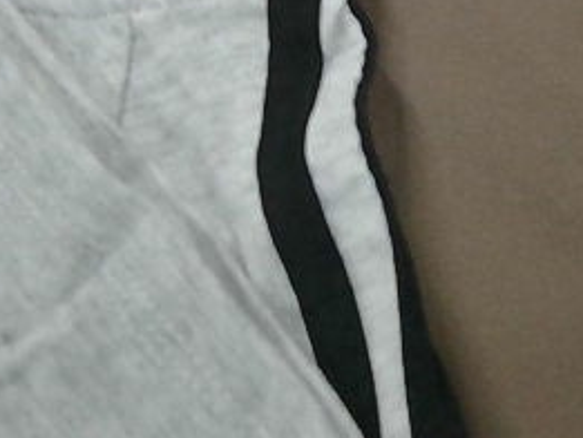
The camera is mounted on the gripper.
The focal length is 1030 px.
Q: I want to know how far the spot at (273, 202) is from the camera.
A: 7.7 inches
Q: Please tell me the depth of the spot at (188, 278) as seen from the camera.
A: 7.7 inches
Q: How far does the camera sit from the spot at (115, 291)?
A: 7.8 inches
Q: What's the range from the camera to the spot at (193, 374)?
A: 7.6 inches
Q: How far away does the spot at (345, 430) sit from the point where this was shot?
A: 7.2 inches
